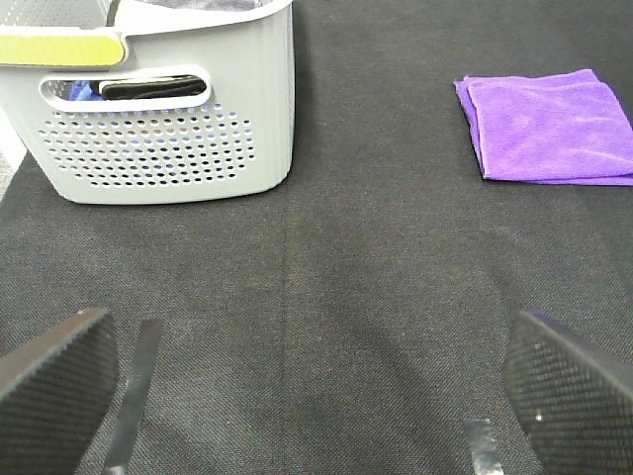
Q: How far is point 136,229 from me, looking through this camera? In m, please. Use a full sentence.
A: Point 136,229 sits 0.448 m from the camera.
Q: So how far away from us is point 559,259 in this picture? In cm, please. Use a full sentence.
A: From the lens, point 559,259 is about 40.4 cm away.
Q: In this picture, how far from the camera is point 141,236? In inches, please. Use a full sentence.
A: The distance from the camera to point 141,236 is 17.4 in.
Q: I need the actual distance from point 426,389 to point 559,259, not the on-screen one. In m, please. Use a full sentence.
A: As the crow flies, point 426,389 to point 559,259 is 0.162 m.
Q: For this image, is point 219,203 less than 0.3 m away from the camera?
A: no
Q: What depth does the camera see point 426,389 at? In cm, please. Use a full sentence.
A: Looking through the camera, point 426,389 is about 34.1 cm away.
